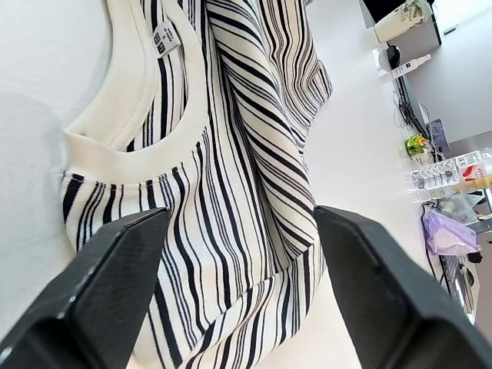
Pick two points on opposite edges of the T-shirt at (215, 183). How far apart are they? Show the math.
Real size ≈ 15.6 cm
Endpoints: (64, 177), (308, 187)
Size in the image = √((308 − 64)² + (187 − 177)²) = 244 px
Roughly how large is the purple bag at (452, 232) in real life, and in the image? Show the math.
Real size ≈ 11.4 cm
Endpoints: (427, 232), (474, 232)
Size in the image = 474 − 427 = 47 px
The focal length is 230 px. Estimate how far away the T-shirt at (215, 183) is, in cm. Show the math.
Depth = focal length × real size ÷ size in the image = 230 × 15.6 ÷ 244 = 14.7 cm
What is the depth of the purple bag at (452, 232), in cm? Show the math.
Depth = focal length × real size ÷ size in the image = 230 × 11.4 ÷ 47 = 55.8 cm
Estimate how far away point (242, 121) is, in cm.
18.9
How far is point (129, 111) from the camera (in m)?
0.126
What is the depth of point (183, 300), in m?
0.121
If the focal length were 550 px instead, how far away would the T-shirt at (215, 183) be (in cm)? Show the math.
Depth = focal length × real size ÷ size in the image = 550 × 15.6 ÷ 244 = 35.2 cm
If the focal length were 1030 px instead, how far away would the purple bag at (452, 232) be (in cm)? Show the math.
Depth = focal length × real size ÷ size in the image = 1030 × 11.4 ÷ 47 = 249.8 cm
